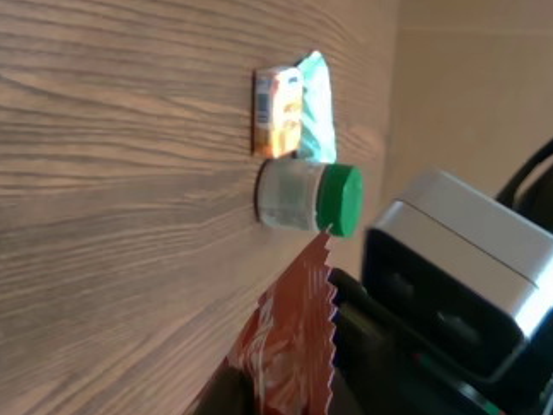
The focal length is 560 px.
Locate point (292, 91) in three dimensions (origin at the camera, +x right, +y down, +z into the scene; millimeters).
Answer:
(14, -104, 495)

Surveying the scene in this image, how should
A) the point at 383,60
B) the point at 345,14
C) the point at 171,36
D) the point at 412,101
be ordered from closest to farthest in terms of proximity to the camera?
the point at 171,36 → the point at 345,14 → the point at 383,60 → the point at 412,101

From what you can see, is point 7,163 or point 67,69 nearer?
point 7,163

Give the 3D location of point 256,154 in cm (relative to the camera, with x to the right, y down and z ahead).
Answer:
(-1.8, -4.7, 49.7)

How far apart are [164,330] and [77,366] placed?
8.8cm

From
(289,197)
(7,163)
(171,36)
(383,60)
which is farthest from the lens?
(383,60)

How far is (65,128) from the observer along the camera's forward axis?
284mm

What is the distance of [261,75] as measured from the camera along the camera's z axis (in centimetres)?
47.4

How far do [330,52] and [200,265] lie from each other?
33.9 centimetres

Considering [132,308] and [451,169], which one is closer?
[132,308]

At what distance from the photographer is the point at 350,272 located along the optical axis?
2.840ft

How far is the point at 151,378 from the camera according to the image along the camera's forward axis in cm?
39.1

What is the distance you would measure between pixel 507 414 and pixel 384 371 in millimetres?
38

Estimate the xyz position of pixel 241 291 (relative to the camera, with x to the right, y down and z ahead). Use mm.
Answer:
(-32, 77, 512)

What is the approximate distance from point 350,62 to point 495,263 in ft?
2.123

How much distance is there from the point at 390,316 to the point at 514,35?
85.6 cm

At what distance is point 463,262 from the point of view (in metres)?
0.123

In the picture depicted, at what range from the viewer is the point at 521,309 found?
116 millimetres

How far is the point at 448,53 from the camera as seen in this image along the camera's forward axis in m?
0.938

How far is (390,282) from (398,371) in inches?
1.34

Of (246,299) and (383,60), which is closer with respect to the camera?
(246,299)

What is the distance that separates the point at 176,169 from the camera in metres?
0.385

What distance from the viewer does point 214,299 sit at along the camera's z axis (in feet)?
1.520
